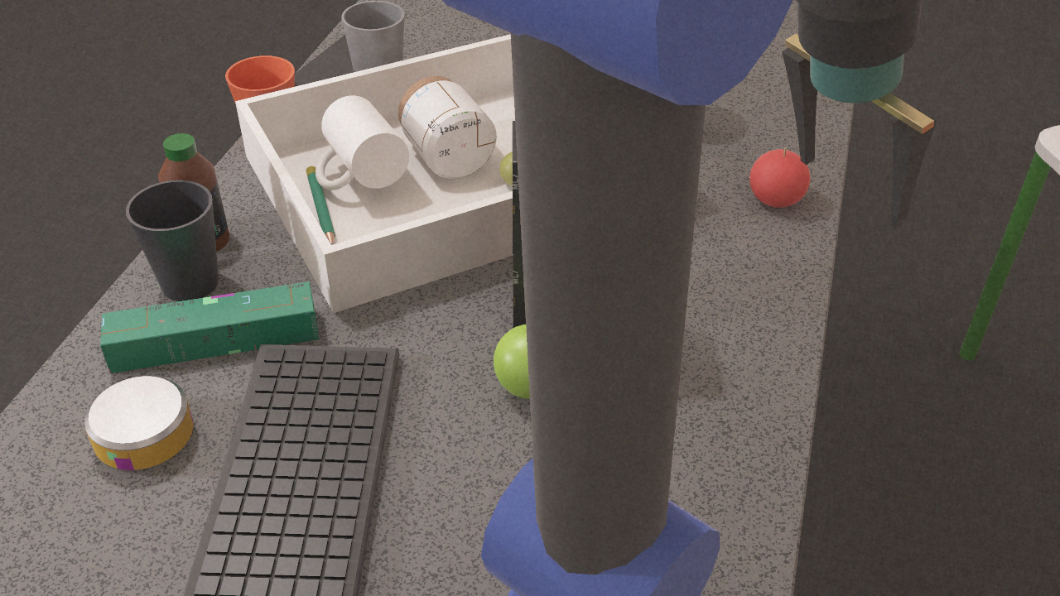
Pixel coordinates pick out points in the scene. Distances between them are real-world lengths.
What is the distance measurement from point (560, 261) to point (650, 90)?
113 millimetres

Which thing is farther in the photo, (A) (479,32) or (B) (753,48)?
(A) (479,32)

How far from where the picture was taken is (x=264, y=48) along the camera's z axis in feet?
8.966

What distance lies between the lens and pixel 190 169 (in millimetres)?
1085

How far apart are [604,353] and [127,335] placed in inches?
24.60

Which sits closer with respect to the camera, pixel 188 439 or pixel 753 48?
pixel 753 48

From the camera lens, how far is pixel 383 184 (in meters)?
1.187

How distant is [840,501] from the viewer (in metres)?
1.704

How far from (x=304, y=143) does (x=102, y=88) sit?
152.5 cm

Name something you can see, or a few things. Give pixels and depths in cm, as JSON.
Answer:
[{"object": "cup", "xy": [180, 247], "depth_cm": 103.5}, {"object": "mug", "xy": [361, 145], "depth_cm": 114.9}]

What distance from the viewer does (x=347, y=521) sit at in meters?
0.874

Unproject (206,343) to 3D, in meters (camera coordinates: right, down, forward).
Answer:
(-0.301, 0.043, 1.021)

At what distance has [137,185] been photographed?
2302 mm

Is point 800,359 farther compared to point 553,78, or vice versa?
point 800,359

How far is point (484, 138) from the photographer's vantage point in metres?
1.217

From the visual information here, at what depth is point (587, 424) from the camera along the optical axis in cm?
56.3

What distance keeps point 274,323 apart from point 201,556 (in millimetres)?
248

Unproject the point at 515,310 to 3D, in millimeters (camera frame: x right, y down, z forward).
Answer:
(-14, 12, 1042)
